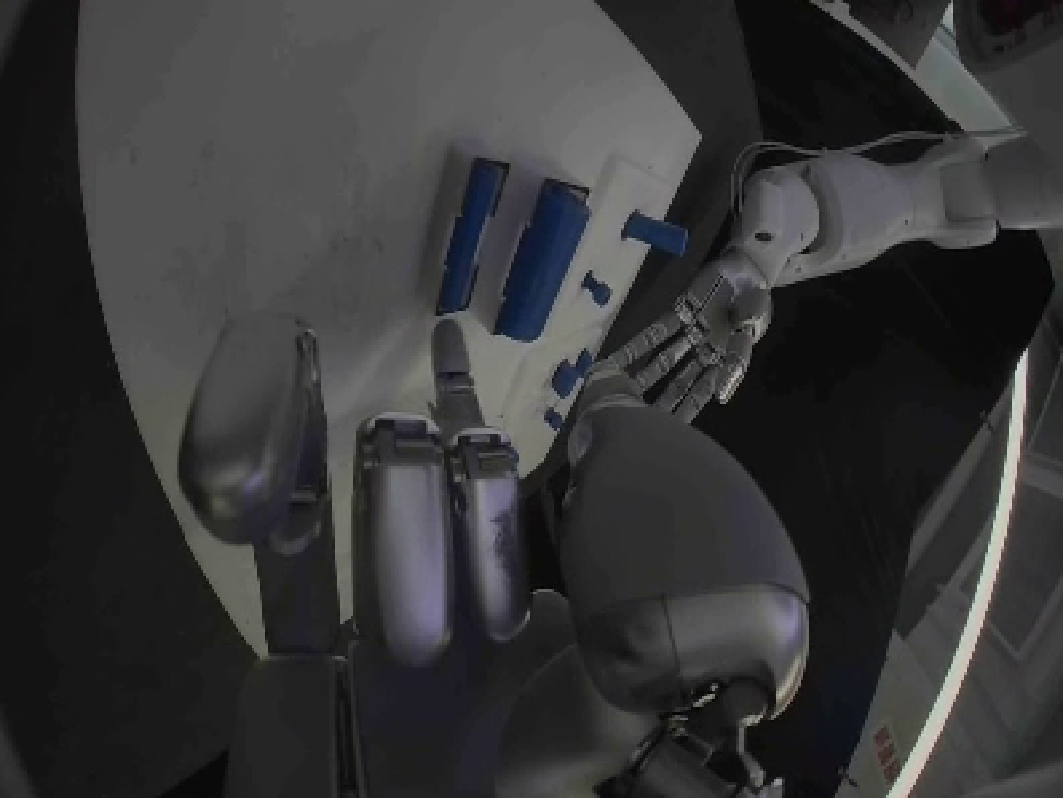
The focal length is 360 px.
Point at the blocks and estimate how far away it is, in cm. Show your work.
Position in the image: (542, 258)
Endpoints: (518, 251), (565, 270)
Size in the image = √((565 − 518)² + (270 − 251)²) = 51 px
Physical size ≈ 2.6 cm
Distance = focal length × physical size ÷ size in the image = 360 × 2.6 ÷ 51 = 18.4 cm
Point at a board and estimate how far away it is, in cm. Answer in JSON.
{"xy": [271, 97], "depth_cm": 7.5}
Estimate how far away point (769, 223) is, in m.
0.321
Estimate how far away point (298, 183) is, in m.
0.096
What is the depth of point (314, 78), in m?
0.082
